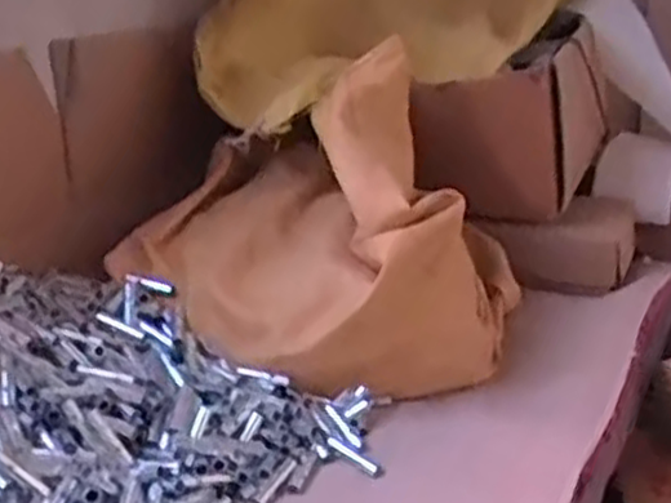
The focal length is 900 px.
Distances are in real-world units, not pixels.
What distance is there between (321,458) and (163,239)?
9.52 inches

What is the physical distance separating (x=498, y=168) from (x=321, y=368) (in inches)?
12.05

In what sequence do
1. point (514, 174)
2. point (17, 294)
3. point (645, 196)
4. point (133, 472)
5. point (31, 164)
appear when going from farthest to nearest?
point (645, 196)
point (514, 174)
point (31, 164)
point (17, 294)
point (133, 472)

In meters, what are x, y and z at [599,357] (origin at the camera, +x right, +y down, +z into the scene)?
(0.265, 0.107, 0.903)

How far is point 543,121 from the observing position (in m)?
0.836

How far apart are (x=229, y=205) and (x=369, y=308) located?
189 millimetres

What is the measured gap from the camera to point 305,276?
0.730 meters

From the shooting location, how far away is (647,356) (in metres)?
0.774

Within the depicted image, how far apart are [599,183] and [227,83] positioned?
496mm

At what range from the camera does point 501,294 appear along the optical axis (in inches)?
32.17

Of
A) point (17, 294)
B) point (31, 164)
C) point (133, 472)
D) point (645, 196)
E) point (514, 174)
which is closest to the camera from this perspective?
point (133, 472)

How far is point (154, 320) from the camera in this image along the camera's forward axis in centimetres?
70.8

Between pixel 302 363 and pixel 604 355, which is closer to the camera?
pixel 302 363

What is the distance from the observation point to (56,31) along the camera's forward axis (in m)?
0.772

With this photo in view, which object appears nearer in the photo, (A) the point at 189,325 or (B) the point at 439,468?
(B) the point at 439,468

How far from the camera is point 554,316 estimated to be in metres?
0.872

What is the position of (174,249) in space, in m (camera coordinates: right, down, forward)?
(-0.135, -0.002, 0.757)

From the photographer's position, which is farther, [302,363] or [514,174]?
[514,174]

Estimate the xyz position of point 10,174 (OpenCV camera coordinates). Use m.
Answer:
(-0.275, -0.065, 0.765)

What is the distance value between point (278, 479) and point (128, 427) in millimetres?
109

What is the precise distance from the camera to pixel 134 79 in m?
0.813

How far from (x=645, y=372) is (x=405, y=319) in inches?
9.00

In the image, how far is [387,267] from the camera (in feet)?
2.199
